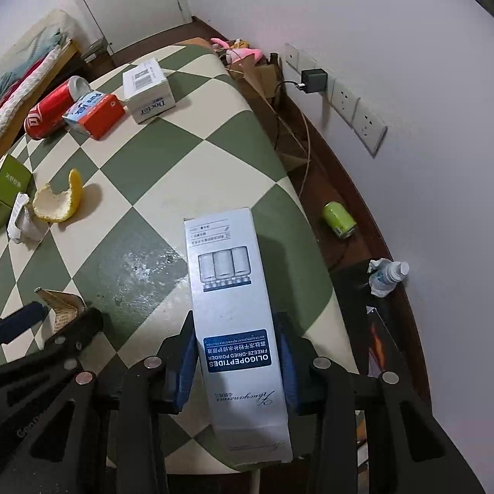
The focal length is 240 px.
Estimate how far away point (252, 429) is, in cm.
7.9
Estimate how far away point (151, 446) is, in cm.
4.1
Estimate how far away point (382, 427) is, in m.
0.046
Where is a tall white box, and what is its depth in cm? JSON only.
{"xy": [238, 319], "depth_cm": 9.5}
